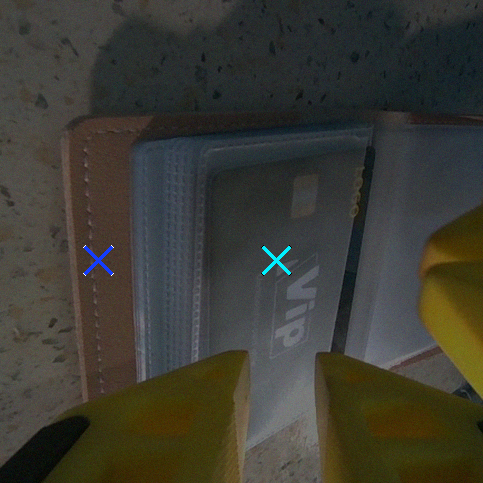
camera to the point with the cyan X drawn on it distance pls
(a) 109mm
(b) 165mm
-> (a) 109mm
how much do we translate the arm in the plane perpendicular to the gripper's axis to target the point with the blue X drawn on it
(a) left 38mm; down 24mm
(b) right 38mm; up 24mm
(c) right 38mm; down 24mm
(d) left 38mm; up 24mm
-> (d) left 38mm; up 24mm
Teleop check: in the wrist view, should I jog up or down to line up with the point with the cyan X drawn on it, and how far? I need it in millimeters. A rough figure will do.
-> Up 13mm
